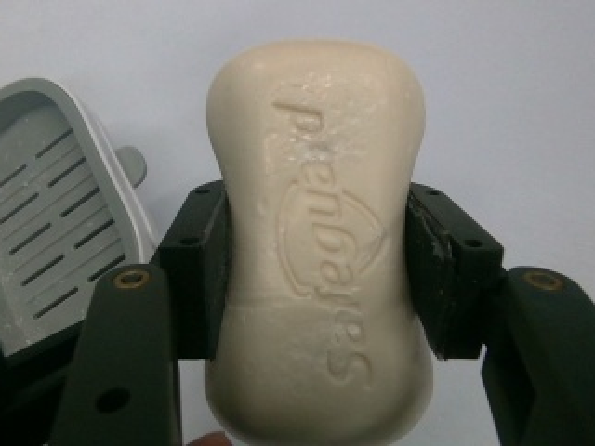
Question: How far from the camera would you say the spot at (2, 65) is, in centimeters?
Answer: roughly 23.5 centimeters

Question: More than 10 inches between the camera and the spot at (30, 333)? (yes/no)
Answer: no

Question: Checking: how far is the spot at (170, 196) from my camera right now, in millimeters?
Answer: roughly 214 millimeters

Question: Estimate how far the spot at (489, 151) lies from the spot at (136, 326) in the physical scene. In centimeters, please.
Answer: roughly 21.4 centimeters

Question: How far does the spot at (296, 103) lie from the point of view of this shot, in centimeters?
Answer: roughly 8.3 centimeters

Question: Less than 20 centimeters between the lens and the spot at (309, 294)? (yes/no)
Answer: yes

